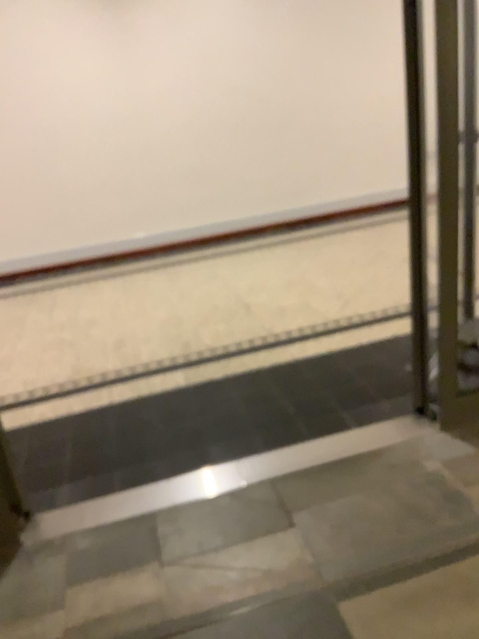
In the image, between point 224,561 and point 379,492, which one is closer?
point 224,561

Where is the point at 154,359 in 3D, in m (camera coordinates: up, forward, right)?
(-0.28, 3.23, -0.50)

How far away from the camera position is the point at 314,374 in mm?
2799

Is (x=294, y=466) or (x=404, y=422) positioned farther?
(x=404, y=422)

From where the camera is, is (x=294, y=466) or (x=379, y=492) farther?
(x=294, y=466)

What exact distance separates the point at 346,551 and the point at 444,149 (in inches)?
54.0

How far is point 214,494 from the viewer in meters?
2.01

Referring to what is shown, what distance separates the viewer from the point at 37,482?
2238 millimetres

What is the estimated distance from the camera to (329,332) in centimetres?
328

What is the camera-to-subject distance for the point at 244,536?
5.94 feet

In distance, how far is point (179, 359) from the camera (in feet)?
10.4

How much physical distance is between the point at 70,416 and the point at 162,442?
60cm

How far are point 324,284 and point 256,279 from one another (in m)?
0.60

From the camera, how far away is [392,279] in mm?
3998

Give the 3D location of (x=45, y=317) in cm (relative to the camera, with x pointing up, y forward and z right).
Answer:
(-4, 428, -153)

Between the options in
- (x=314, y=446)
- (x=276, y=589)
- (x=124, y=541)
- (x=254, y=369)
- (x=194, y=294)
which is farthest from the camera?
(x=194, y=294)

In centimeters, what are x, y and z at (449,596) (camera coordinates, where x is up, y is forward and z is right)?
(-79, 150, 58)

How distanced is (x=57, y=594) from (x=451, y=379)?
158cm

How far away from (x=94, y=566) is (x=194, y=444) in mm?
689

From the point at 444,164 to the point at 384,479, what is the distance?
1.13 meters

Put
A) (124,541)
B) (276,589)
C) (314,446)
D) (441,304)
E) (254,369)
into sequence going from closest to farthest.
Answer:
(276,589), (124,541), (441,304), (314,446), (254,369)

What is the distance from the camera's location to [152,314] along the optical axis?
3.98 m

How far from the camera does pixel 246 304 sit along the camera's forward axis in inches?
154
